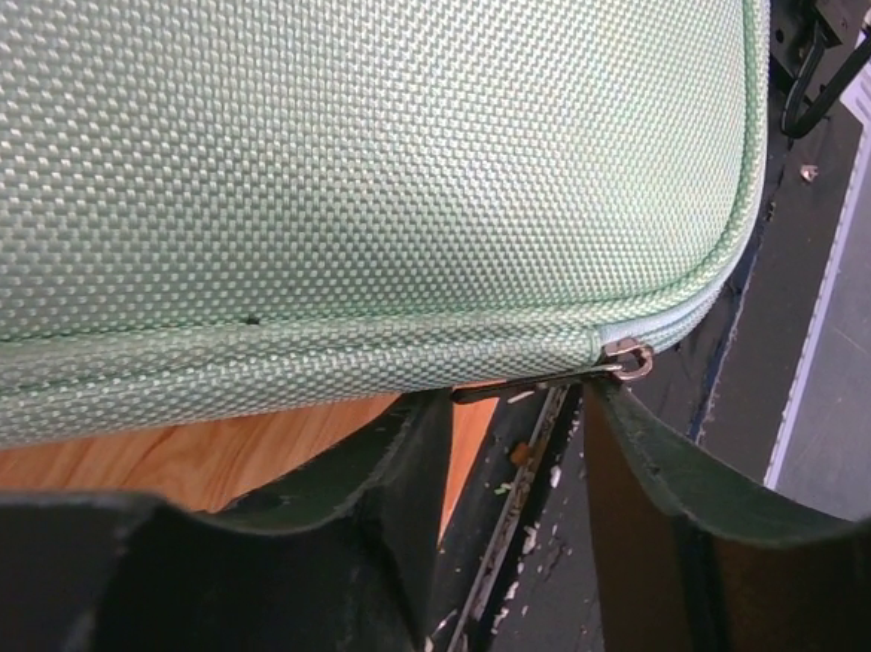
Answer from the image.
Where does the zipper near (624,362) sit, left or right, with respect to the gripper?
=> Right
Report the depth value at the zipper near (624,362). Measure in centimeters.
=> 12.6cm
